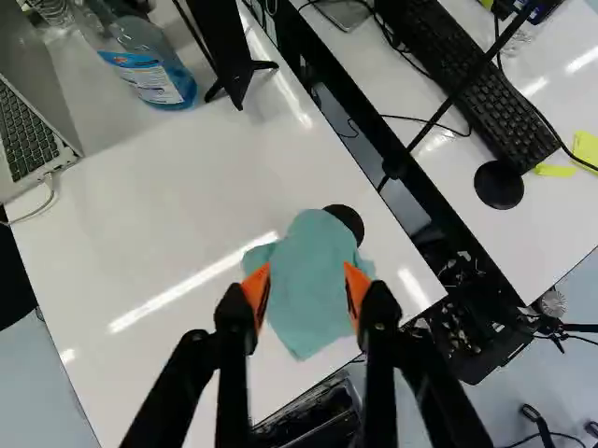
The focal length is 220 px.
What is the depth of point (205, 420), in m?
0.335
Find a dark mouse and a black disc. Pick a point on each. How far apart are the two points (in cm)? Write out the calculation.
Dark mouse: pixel (499, 185), depth: about 39.3 cm
Black disc: pixel (348, 219), depth: about 38.6 cm
Difference across the image: about 27.9 cm
Depth difference = 39.3 - 38.6 = 0.7 cm
Total distance = sqrt(difference across the image^2 + depth difference^2) = sqrt(27.9^2 + 0.7^2) = 27.9 cm
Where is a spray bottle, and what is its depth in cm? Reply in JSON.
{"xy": [160, 75], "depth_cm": 34.2}
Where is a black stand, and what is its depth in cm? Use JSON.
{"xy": [230, 55], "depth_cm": 30.8}
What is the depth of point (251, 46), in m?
0.440
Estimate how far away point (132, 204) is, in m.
0.390
